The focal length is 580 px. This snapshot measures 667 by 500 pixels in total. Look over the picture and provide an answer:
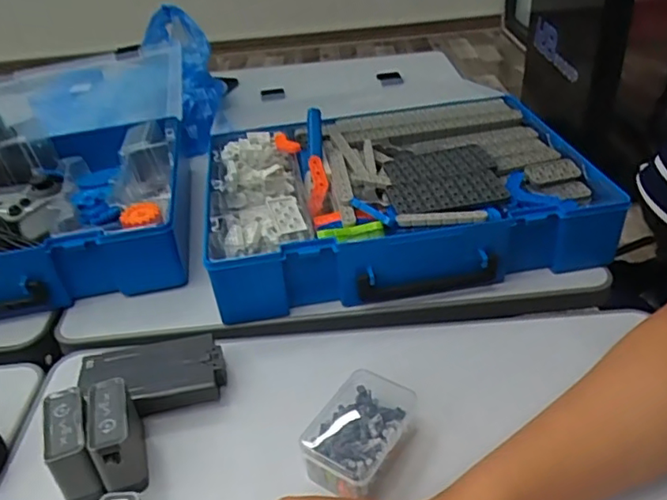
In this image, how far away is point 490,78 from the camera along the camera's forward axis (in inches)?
105.17

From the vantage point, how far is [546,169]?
1.784ft

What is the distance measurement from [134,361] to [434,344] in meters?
0.230

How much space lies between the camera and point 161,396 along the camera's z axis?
0.411 metres

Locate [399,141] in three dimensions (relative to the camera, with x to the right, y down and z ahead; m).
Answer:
(0.071, -0.116, 0.621)

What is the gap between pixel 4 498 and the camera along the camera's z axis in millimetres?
369

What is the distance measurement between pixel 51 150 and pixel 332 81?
44.6 centimetres

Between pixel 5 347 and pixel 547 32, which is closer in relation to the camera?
pixel 5 347

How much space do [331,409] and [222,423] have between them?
8.6 cm

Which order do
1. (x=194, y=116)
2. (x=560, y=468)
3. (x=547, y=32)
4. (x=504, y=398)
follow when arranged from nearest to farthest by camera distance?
(x=560, y=468) < (x=504, y=398) < (x=194, y=116) < (x=547, y=32)

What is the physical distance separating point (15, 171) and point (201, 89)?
0.268 metres

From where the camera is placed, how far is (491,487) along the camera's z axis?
0.301 meters

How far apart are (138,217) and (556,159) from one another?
39.4 centimetres

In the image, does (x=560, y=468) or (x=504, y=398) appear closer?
(x=560, y=468)

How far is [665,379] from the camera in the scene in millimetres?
335

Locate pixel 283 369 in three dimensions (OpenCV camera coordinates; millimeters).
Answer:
(-39, 93, 452)

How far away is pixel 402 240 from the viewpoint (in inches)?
18.46

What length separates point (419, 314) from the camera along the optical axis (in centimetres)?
49.4

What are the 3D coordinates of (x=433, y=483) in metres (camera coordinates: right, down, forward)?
(0.063, 0.148, 0.369)

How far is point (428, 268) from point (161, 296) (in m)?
0.249

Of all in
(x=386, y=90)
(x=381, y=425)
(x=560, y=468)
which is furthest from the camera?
(x=386, y=90)

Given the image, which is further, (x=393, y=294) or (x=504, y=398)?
(x=393, y=294)

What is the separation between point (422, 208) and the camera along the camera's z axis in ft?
1.614
